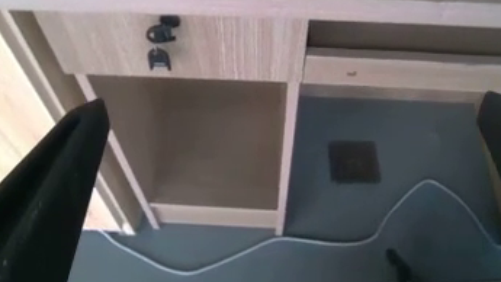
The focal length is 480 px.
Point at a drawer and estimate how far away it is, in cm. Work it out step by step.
Location: (228, 48)
Edges: (50, 43), (304, 51)
Apparent size = √((304 - 50)² + (51 - 43)²) = 254 px
Actual size ≈ 26.8 cm
Distance from the camera = focal length · actual size / apparent size = 480 · 26.8 / 254 = 50.6 cm
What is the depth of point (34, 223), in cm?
9.0
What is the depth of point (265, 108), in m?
1.02
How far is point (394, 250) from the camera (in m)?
0.96
